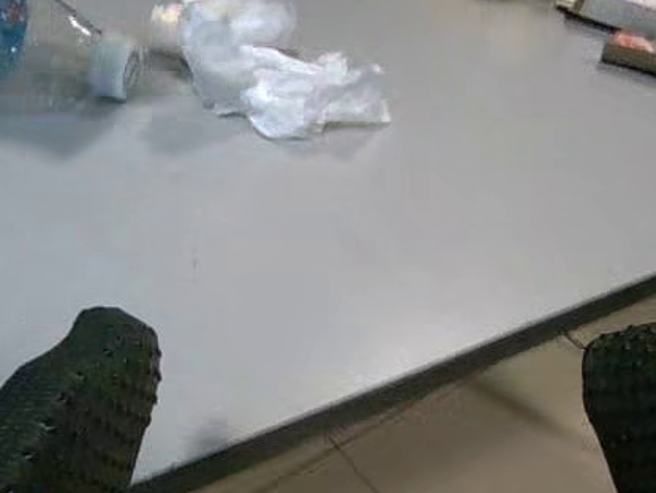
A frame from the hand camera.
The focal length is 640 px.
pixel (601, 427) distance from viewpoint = 3.7 inches
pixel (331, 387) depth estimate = 7.9 inches
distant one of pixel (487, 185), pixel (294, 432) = Pixel (487, 185)
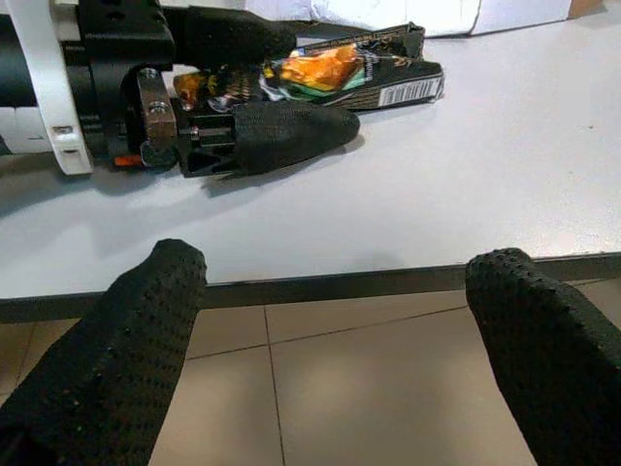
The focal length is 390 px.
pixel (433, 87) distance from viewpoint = 7.4 inches
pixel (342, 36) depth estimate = 9.6 inches
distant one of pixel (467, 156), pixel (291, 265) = Pixel (467, 156)
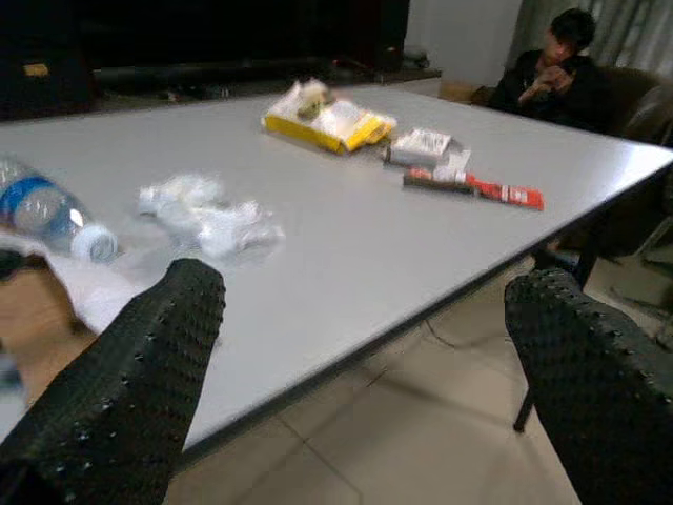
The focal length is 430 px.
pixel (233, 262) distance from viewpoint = 13.9 inches
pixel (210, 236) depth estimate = 14.2 inches
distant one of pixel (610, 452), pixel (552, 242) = Pixel (552, 242)
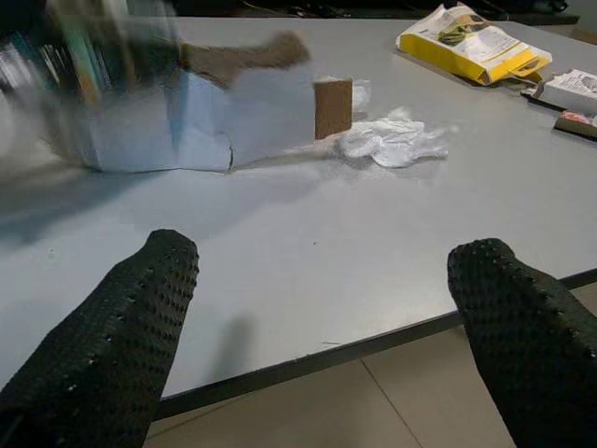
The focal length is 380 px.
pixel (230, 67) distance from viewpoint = 9.9 inches
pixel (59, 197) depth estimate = 9.3 inches
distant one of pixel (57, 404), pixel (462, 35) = Pixel (462, 35)
